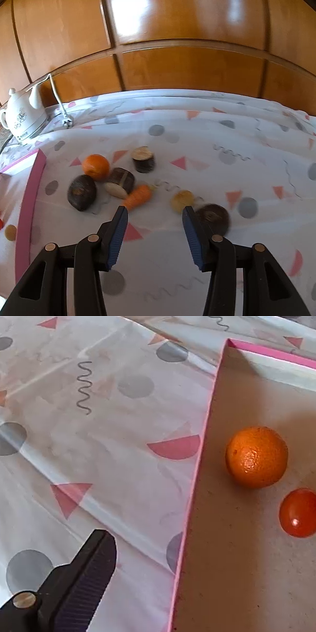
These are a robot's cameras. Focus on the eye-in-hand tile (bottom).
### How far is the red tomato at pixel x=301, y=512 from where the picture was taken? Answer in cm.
17.0 centimeters

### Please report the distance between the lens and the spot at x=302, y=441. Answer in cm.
23.2 centimeters

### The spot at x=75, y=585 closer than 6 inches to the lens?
yes

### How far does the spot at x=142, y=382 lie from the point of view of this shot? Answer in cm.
26.6 centimeters

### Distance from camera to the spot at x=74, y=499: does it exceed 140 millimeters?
yes

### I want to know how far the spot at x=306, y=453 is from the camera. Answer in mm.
225 millimeters

